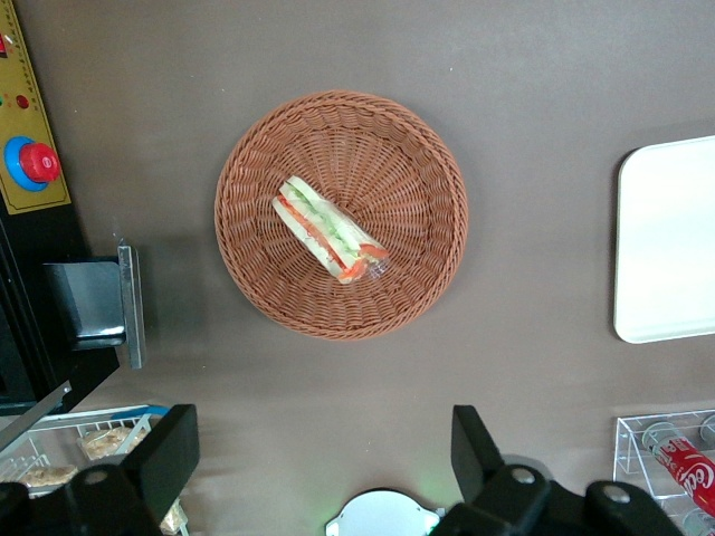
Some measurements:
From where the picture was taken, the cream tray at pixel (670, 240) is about 55.6 centimetres away.
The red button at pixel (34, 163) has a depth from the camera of 46.3 centimetres.
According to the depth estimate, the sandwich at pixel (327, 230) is 45.9 centimetres from the camera.
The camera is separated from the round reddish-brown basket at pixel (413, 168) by 52.2 centimetres.
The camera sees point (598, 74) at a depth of 49.7 centimetres.
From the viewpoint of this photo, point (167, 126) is 52.3 centimetres away.
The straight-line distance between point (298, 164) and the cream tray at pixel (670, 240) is 48.5 centimetres.
